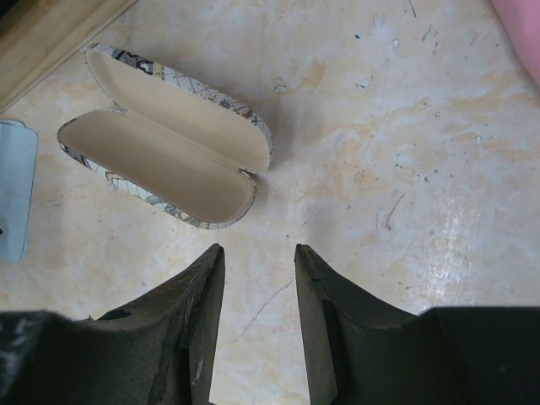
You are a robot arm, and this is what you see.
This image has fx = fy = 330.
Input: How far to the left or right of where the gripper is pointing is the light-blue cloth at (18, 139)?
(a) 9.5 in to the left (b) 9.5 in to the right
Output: (a) 9.5 in to the left
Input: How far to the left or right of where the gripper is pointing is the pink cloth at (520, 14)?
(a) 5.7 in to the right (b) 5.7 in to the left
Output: (a) 5.7 in to the right
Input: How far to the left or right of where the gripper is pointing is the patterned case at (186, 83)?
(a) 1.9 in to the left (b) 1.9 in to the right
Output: (a) 1.9 in to the left
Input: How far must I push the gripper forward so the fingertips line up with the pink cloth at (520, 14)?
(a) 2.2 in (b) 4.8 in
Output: (b) 4.8 in
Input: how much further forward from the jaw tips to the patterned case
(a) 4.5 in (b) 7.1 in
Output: (a) 4.5 in
